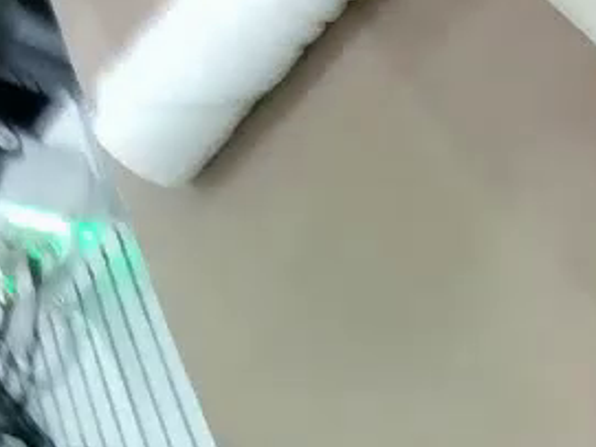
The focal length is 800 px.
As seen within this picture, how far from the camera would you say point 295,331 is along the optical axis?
452mm

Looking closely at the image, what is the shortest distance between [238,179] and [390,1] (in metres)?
0.15

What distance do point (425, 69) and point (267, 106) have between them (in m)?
0.12

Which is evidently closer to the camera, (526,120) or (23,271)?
(526,120)

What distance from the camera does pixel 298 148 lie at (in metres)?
0.50

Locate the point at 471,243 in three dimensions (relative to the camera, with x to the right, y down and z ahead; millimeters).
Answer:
(86, 9, 390)

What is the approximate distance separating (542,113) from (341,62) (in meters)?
0.15

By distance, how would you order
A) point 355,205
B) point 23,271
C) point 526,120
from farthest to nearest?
point 23,271 > point 355,205 > point 526,120

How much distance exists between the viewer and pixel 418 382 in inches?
15.19

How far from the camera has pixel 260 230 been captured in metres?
0.50

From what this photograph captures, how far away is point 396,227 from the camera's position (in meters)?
0.42

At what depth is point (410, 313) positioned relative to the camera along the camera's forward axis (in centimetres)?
40.3

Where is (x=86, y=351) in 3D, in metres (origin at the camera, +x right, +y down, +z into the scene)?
(-0.234, 0.137, 0.851)

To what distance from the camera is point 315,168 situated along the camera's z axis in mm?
481

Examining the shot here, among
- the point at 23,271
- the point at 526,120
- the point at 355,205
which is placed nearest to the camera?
the point at 526,120

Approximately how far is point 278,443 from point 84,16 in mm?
506

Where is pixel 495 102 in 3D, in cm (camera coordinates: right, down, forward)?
(10.3, -6.5, 40.6)

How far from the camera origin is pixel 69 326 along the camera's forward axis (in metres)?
0.89

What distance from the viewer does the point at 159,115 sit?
1.634ft

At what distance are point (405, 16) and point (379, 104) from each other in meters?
0.06

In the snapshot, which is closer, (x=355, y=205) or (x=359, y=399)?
(x=359, y=399)

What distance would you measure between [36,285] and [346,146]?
55.6 centimetres
